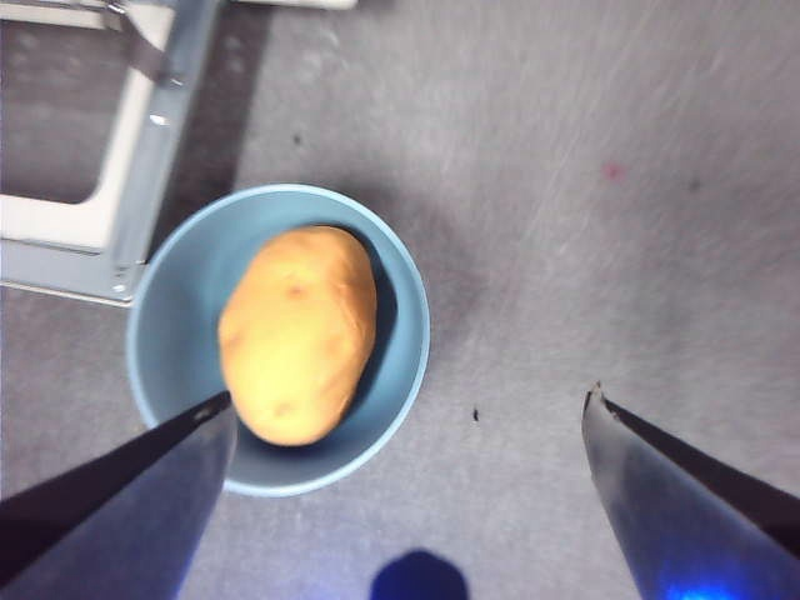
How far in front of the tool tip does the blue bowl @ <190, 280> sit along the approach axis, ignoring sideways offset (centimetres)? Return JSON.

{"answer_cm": 12.2}

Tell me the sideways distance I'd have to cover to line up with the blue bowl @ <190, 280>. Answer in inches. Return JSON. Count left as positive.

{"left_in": 3.8}

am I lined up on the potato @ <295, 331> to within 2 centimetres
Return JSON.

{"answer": false}

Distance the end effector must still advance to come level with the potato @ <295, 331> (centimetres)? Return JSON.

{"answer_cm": 8.4}

